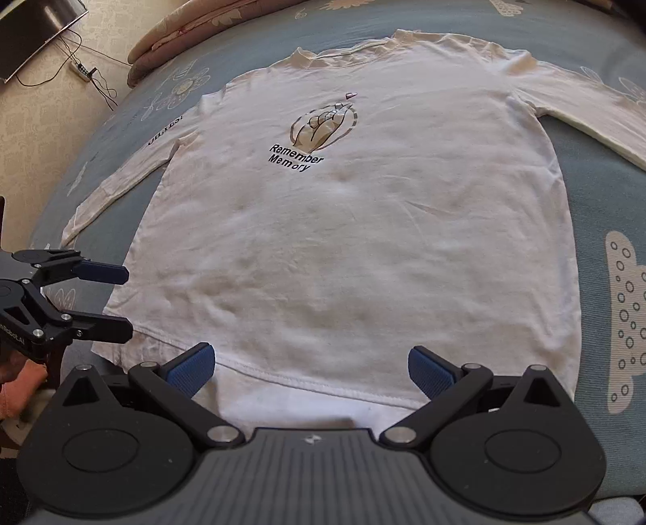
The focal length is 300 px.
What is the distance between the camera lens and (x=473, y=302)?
0.572 feet

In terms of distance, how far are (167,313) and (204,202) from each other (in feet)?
0.435

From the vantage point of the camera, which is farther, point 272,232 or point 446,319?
point 272,232

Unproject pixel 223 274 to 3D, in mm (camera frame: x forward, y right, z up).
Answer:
(266, -81, 3)

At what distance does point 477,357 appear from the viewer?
0.160 m

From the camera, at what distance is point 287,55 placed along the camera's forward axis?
0.442 m

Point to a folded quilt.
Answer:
[162,53]

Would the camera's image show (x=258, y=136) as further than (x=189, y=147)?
No

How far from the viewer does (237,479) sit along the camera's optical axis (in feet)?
0.145

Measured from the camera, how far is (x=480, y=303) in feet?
0.565

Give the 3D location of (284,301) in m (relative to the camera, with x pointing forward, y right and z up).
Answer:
(0.230, -0.021, -0.019)

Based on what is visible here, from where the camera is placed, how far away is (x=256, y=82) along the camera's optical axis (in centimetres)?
42.3

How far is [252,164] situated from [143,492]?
0.329 m

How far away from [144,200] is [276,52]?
380 millimetres

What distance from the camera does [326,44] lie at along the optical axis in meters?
0.414

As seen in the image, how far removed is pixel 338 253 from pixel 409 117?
6.43 inches

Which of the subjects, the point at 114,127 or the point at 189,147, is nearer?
the point at 189,147

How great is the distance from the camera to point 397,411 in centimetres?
16.7

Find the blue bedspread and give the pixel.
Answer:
(606, 210)
